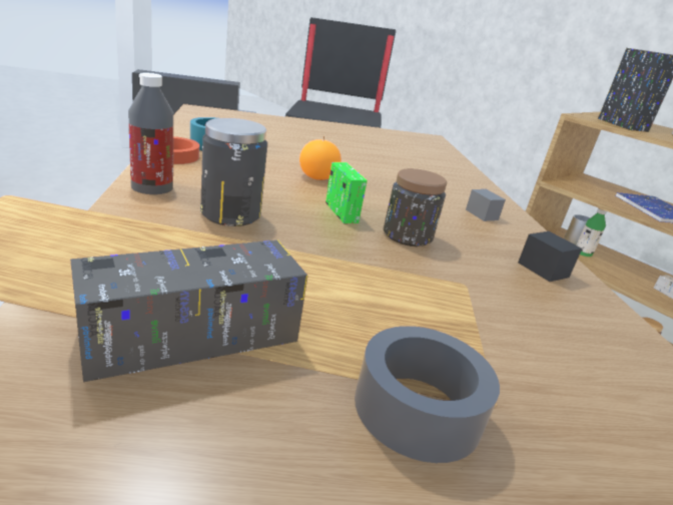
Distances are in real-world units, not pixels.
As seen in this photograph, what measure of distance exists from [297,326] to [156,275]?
0.142 meters

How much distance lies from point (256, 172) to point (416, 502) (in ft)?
1.486

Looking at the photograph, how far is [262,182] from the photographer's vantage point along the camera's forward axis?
2.251 feet

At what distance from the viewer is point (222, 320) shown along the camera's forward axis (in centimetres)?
42.2

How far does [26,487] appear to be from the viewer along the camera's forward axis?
300 millimetres

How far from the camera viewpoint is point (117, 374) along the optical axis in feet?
1.298

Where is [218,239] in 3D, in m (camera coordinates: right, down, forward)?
(-0.157, -0.017, 0.641)

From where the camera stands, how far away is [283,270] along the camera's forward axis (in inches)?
17.48

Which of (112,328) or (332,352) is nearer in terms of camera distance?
(112,328)

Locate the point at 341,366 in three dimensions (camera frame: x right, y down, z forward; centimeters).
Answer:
(0.3, 10.6, 45.9)

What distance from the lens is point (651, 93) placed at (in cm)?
150.7

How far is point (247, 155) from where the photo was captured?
0.638 meters

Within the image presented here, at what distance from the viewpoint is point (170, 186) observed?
0.758m

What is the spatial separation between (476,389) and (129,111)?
23.37 inches

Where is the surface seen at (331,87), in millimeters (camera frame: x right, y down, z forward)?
(-28, -839, 2501)

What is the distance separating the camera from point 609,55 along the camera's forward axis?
247.7 centimetres

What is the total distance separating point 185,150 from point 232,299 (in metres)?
0.545

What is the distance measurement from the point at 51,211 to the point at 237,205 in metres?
0.251

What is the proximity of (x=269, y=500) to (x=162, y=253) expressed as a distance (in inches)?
9.00
